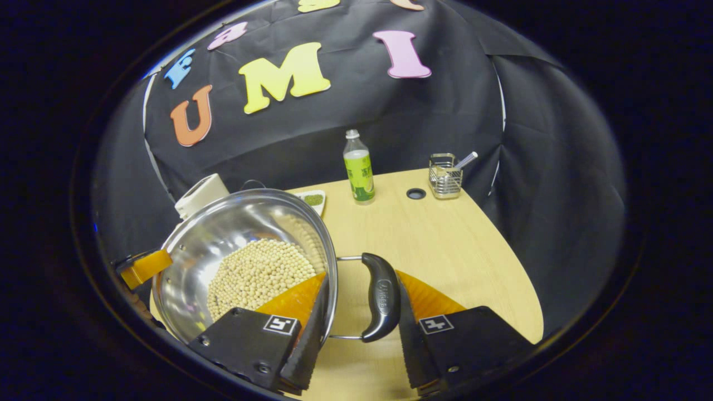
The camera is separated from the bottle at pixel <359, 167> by 42 cm.
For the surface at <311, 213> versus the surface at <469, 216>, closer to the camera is the surface at <311, 213>.
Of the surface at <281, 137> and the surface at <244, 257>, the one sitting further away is the surface at <281, 137>.
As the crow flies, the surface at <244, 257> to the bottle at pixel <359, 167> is 32 cm.
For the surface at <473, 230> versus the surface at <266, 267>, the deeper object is the surface at <473, 230>.
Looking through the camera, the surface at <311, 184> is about 74 cm away.
